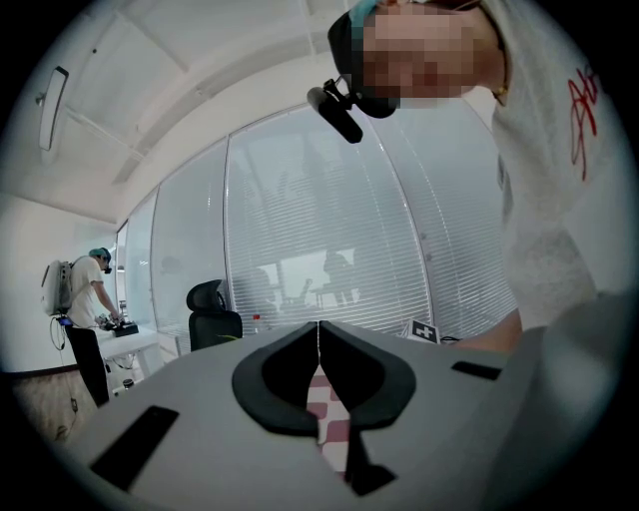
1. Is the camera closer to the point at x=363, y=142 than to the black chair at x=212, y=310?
no
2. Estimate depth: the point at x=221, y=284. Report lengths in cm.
~83.1 cm
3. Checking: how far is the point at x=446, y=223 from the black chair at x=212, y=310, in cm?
~131.4 cm
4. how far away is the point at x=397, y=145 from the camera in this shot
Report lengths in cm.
~74.4 cm
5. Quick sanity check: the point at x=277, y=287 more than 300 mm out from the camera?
yes
